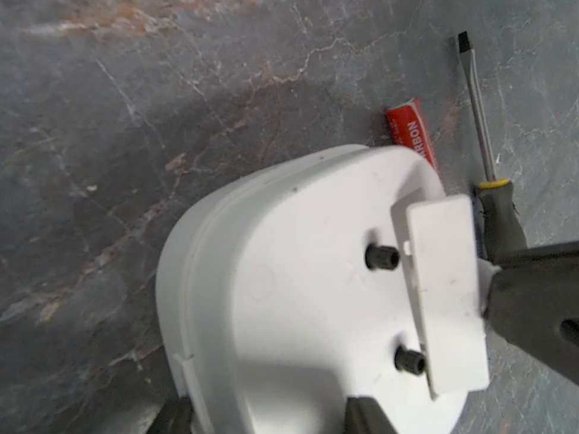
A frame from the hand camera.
[request] Judging by depth only, is pixel (5,273) nearer to the viewer than pixel (568,50)?
[reply] yes
[request] Length of the straight line joining pixel (283,386) and pixel (308,322), in mm? Leave out the unit.
[reply] 14
[request] If I'm looking through this camera, how far away is pixel (49,241), in mm? Leave out the unit.
[reply] 91
